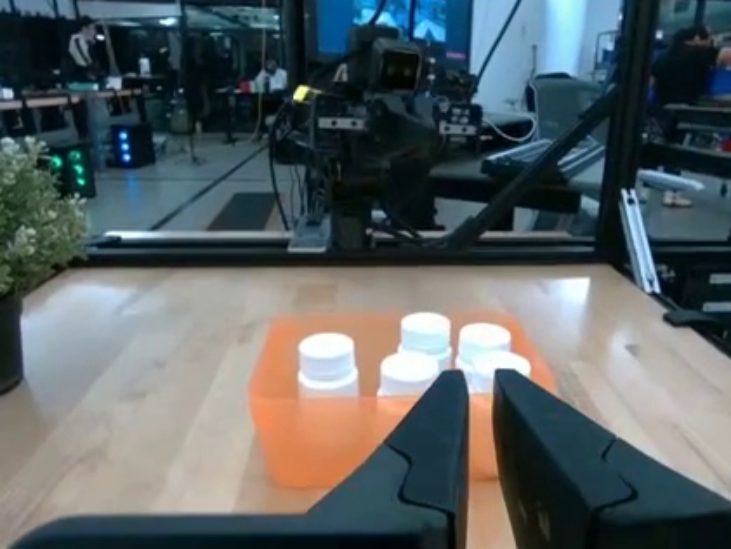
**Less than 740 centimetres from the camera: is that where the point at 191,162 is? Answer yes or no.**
Yes

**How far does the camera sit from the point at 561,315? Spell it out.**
Fifty-eight centimetres

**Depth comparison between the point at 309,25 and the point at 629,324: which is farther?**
The point at 309,25

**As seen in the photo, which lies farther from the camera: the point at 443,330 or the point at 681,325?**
The point at 681,325

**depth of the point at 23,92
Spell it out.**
Three hundred ninety-three centimetres

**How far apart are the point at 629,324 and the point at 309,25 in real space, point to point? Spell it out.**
Eighty-six centimetres

